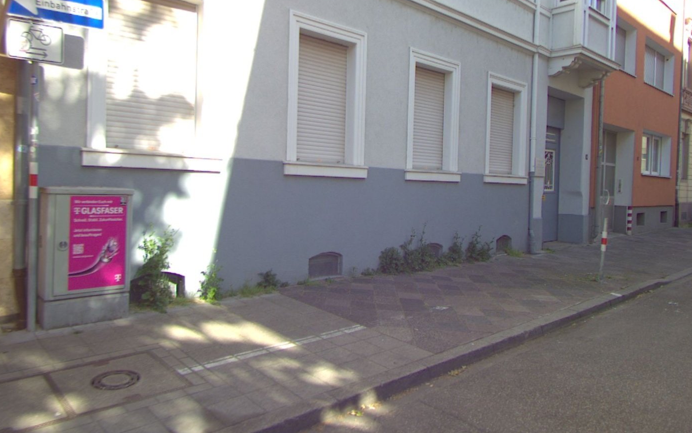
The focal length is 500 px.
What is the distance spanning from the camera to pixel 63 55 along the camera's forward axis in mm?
4363

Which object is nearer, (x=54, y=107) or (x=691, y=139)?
(x=54, y=107)

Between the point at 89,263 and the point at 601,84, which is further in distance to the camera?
the point at 601,84

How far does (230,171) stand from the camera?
230 inches

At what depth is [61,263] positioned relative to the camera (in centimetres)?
432

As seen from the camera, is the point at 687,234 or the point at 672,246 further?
the point at 687,234

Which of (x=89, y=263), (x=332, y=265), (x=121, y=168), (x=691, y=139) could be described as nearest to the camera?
(x=89, y=263)

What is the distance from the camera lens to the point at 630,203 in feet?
50.9

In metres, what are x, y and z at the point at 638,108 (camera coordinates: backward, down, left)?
(-15.11, -3.07, -8.64)

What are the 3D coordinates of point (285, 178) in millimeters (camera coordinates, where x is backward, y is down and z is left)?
(-6428, -475, 793)

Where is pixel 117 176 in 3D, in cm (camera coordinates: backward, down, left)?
(-494, -39, 234)

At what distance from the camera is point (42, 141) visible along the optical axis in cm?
447

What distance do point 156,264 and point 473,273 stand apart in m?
4.94

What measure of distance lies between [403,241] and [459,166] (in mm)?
1987

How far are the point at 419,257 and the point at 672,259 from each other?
628cm

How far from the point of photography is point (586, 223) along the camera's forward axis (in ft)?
42.9

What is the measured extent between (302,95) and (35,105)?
11.0 feet

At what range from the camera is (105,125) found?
492 centimetres

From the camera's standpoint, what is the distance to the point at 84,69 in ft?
15.3

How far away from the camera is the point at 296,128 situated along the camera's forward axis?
654 centimetres

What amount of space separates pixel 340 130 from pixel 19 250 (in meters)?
4.41

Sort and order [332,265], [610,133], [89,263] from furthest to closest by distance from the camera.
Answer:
[610,133], [332,265], [89,263]

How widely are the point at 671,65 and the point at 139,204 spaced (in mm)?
19301
